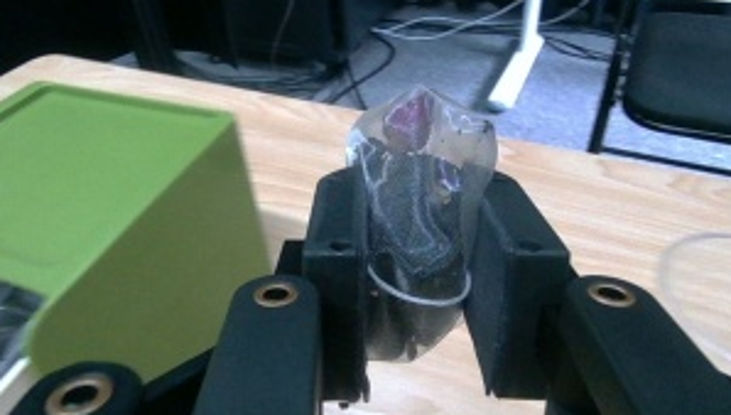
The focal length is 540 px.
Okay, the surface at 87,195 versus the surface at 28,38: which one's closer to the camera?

The closer one is the surface at 87,195.

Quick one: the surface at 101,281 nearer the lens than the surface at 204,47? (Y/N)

Y

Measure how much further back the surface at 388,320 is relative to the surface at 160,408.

Just about 2.8 centimeters.

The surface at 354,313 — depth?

Looks like 7.8 centimeters.

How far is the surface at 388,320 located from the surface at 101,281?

Somewhere around 14.3 centimeters.

